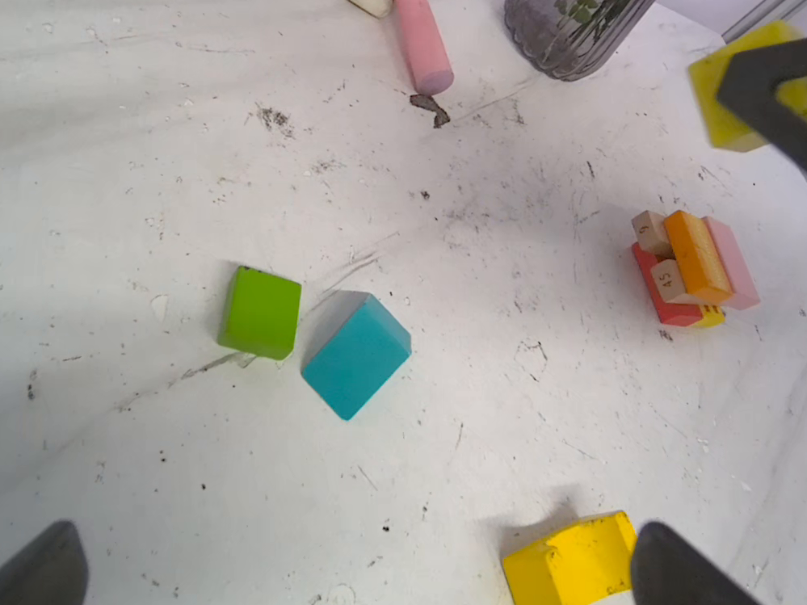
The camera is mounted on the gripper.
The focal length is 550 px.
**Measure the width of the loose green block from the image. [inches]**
Around 1.2 in, I'd say.

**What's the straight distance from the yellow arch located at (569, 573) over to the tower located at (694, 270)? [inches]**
Somewhere around 8.7 in.

